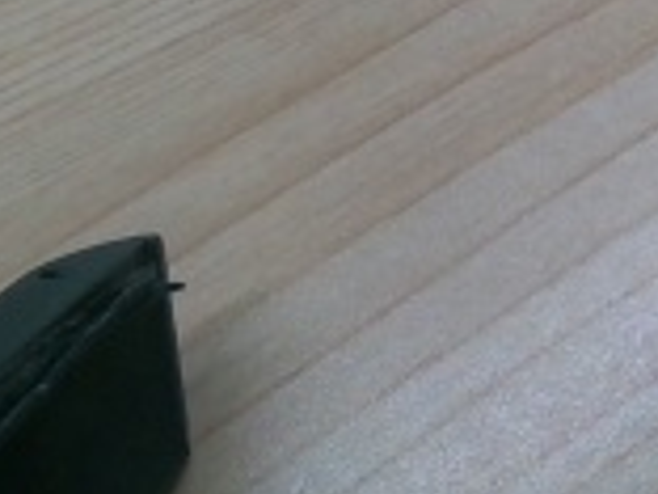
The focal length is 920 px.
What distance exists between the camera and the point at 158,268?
0.087 meters

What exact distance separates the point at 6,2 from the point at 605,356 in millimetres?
96

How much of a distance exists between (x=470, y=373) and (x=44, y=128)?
0.064 metres

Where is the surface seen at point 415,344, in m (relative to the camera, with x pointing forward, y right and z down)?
(0.104, 0.010, 0.011)

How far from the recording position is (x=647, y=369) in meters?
0.097

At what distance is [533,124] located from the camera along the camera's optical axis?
0.112 metres

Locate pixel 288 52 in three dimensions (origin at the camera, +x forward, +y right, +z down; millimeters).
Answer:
(124, -5, -26)

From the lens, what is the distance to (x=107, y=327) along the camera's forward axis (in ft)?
0.258

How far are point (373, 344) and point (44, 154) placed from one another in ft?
0.165

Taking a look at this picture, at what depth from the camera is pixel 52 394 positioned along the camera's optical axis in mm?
72

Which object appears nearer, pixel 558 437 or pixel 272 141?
pixel 558 437

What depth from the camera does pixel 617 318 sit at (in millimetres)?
100

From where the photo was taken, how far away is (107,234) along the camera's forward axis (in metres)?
0.118

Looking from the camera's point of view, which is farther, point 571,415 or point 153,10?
point 153,10

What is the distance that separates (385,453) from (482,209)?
0.031 metres

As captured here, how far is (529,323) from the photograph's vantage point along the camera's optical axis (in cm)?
10.2

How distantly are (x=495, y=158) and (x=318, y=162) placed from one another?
0.072ft

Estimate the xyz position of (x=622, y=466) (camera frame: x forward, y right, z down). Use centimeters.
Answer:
(9.3, 3.1, 2.3)

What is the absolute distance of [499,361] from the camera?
0.101 metres
